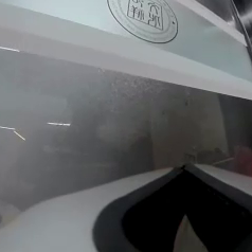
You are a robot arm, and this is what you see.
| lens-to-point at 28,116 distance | 5.2in. |
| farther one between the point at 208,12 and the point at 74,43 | The point at 208,12. |
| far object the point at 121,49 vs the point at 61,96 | The point at 121,49. |
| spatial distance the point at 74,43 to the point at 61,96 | 2.1in. |
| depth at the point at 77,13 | 6.0in. |
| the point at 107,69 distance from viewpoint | 6.3in. |
